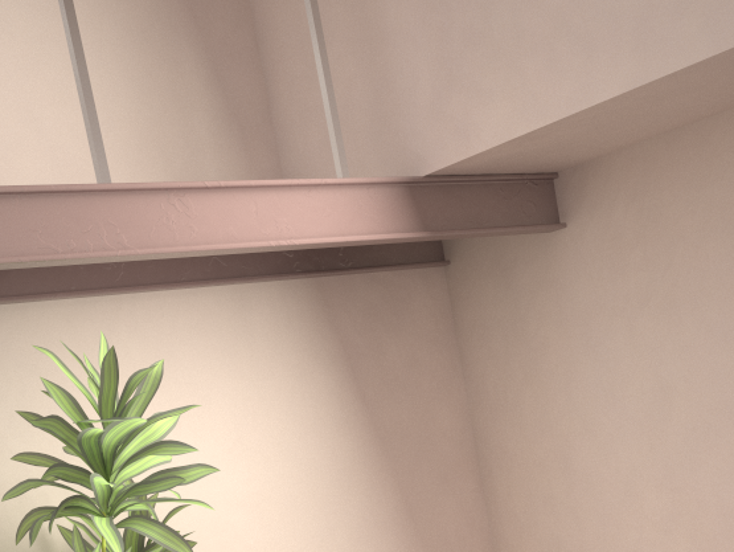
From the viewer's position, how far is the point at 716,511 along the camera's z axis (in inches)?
168

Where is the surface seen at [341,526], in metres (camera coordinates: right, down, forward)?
(-0.11, 0.99, 4.77)

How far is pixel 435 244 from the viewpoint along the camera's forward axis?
535cm

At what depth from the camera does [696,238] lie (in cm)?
432

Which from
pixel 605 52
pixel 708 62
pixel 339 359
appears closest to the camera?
pixel 708 62

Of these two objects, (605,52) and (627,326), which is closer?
(605,52)

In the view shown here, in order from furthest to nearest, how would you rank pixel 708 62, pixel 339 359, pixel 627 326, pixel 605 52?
pixel 339 359 → pixel 627 326 → pixel 605 52 → pixel 708 62

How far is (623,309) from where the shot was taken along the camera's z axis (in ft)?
15.1

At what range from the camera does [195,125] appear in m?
4.87

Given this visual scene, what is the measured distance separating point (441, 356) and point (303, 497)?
957 millimetres

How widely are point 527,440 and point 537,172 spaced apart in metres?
1.09

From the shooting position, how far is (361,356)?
5.01m

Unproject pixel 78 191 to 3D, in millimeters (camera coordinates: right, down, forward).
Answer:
(-810, -220, 3609)

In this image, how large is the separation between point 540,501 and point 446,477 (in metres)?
0.43

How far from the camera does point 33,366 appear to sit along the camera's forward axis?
4.16m

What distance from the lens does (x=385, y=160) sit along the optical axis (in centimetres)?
456

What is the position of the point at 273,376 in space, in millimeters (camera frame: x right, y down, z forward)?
(-365, 388, 4728)

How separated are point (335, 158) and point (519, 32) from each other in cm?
72

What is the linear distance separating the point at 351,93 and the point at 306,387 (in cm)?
110

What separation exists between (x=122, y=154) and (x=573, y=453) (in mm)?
2055

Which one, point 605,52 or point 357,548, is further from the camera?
point 357,548

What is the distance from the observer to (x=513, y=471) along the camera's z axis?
510cm

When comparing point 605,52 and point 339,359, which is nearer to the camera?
point 605,52
